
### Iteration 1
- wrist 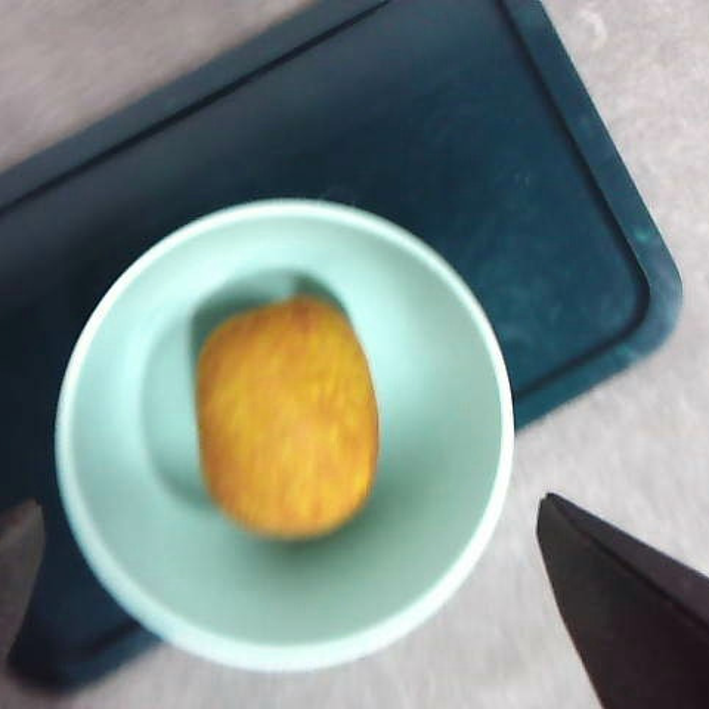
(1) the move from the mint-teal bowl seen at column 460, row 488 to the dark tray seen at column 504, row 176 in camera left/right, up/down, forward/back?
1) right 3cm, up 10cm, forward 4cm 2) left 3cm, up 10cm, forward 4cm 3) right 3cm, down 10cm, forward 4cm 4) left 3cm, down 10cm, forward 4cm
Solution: 1)

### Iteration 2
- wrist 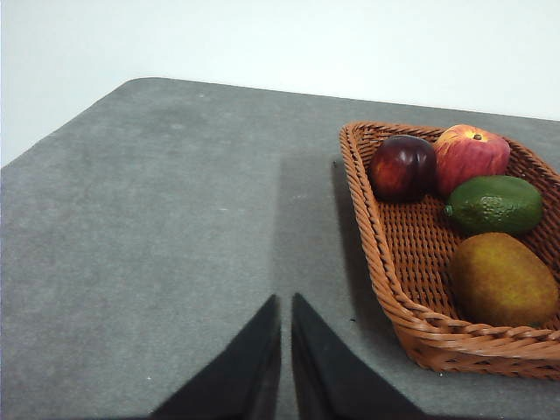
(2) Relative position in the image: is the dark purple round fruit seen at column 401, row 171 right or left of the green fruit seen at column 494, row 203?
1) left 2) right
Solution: 1)
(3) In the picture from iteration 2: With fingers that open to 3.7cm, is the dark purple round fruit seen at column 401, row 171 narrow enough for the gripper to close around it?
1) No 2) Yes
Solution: 1)
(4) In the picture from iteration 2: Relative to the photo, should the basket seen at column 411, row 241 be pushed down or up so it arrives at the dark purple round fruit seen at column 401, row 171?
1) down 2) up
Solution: 2)
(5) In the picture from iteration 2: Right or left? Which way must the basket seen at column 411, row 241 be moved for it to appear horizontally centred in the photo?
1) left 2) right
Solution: 1)
